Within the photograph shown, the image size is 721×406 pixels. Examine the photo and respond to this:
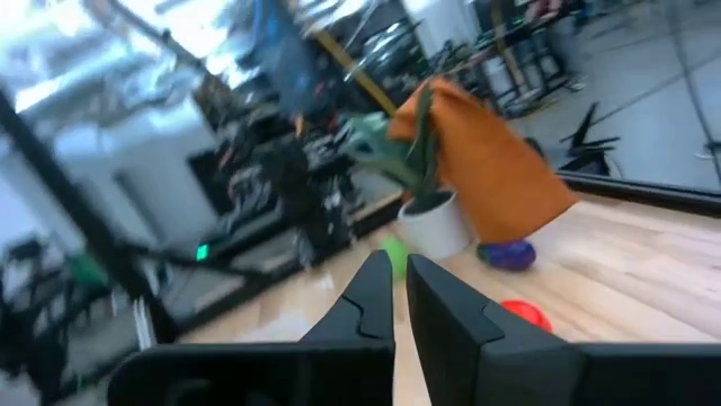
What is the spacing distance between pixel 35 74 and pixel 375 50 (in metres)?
3.31

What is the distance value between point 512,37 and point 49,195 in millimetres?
4473

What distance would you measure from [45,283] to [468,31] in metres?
4.39

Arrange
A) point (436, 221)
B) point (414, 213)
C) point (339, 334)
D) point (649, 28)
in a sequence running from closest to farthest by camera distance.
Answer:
point (339, 334), point (436, 221), point (414, 213), point (649, 28)

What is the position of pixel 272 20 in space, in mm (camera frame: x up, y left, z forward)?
(553, 256, 1087)

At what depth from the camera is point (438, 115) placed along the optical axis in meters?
0.47

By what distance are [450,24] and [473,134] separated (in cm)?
424.0

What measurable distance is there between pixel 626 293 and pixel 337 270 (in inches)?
17.75

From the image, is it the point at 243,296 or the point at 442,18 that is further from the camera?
the point at 442,18

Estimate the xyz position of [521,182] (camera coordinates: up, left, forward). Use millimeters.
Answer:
(31, -201, 453)

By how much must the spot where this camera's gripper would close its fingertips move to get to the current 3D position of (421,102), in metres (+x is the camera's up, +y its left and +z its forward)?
(0.146, -0.067, 0.339)

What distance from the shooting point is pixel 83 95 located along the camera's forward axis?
316.8 cm

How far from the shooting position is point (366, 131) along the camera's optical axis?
520 millimetres

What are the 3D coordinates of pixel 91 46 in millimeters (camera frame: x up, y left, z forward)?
(1365, 2273, 3103)

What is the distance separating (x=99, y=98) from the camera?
10.432 ft

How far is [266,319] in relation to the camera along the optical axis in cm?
63.2

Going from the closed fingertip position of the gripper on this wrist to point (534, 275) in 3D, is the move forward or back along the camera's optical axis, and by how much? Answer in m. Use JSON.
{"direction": "forward", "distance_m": 0.299}

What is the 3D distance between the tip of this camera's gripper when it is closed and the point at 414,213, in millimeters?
465

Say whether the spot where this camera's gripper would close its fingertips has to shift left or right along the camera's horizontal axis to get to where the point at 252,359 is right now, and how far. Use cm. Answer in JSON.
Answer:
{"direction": "left", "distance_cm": 2.1}

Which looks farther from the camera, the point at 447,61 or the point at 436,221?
the point at 447,61

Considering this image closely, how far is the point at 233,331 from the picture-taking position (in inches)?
25.67

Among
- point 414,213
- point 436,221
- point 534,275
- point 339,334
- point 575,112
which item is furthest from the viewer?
point 575,112

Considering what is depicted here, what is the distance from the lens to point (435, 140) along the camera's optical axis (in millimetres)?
477

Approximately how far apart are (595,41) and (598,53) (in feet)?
0.70

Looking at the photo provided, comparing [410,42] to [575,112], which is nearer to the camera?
[575,112]

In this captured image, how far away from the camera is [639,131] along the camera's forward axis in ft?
8.06

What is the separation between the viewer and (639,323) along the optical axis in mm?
296
